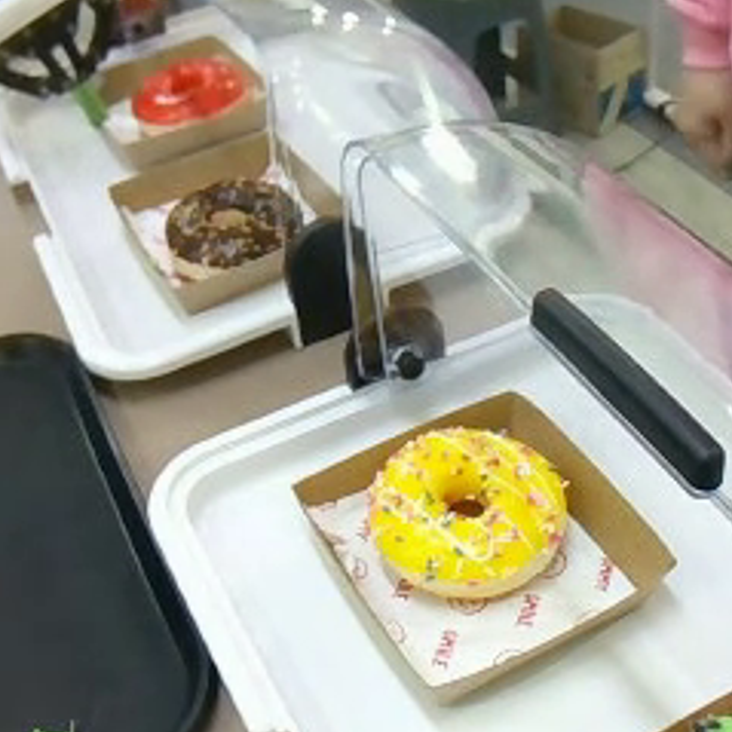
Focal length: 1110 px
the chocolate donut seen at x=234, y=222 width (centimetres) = 9
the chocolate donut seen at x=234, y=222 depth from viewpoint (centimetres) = 72
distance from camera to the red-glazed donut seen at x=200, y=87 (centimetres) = 85
